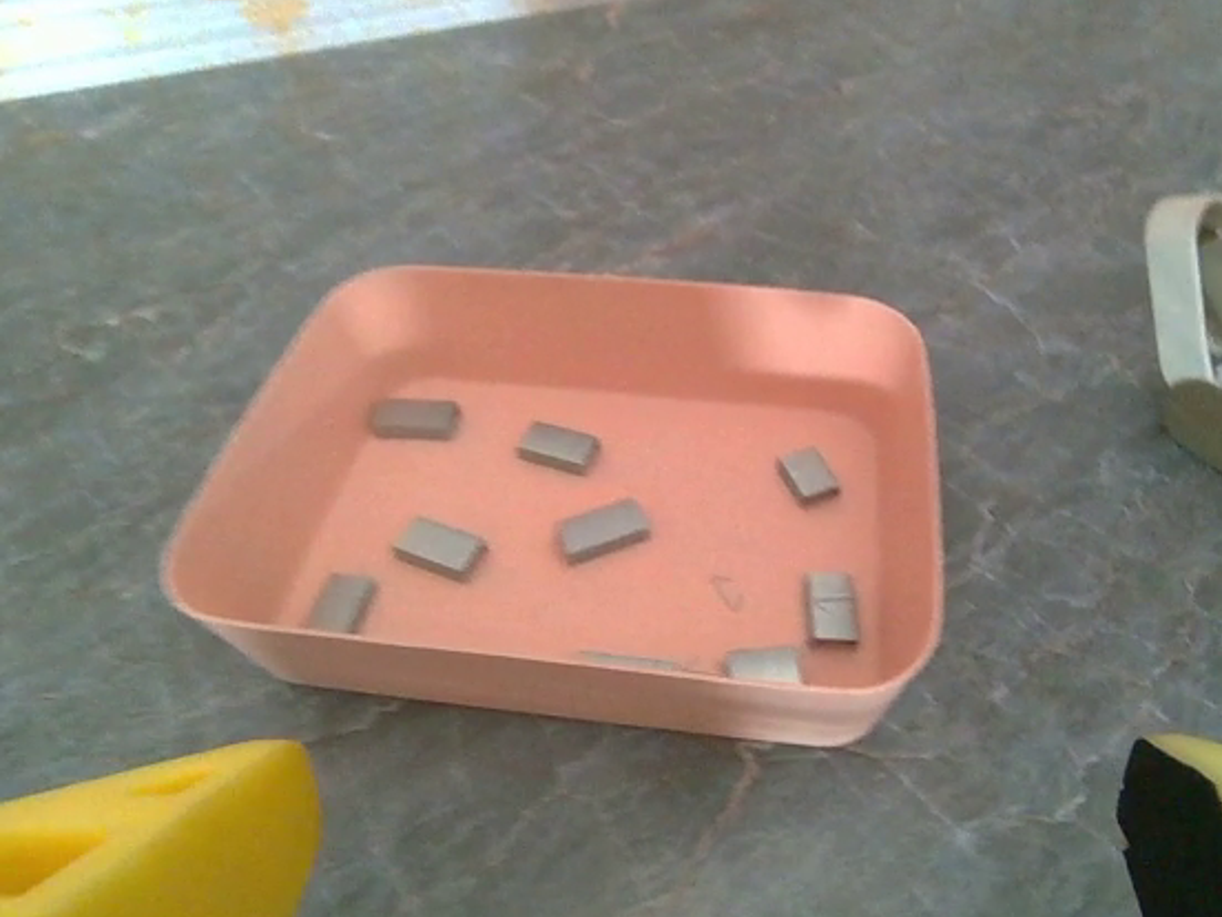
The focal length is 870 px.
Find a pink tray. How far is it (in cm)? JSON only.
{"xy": [665, 373], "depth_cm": 28.8}
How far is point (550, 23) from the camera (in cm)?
50.3
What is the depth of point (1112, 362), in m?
0.308
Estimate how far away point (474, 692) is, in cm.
21.0
